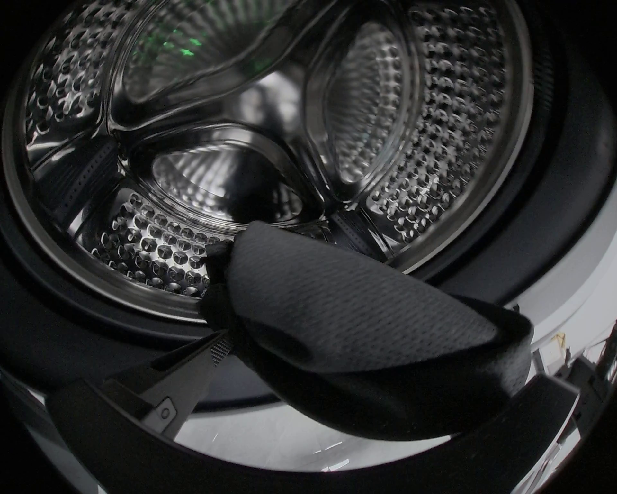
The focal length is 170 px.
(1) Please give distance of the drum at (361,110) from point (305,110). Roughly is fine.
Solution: 4 inches.
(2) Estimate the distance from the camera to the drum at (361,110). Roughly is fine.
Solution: 9 inches.
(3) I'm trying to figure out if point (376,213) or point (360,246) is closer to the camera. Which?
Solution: Point (360,246).
